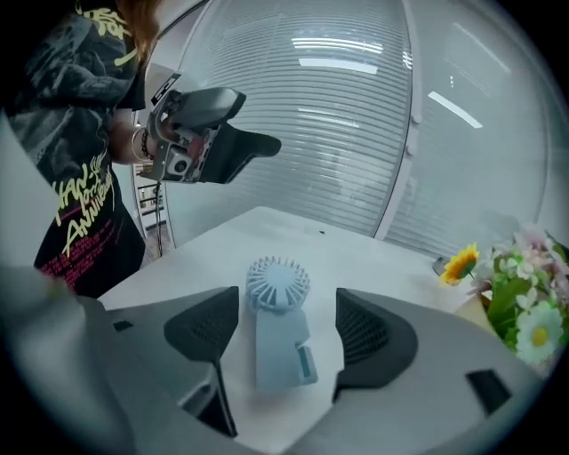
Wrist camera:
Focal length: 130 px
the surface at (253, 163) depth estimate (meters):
0.440
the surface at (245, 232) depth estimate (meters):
0.271
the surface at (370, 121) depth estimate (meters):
0.285
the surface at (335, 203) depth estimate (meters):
0.403
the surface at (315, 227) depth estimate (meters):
0.360
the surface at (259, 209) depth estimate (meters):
0.407
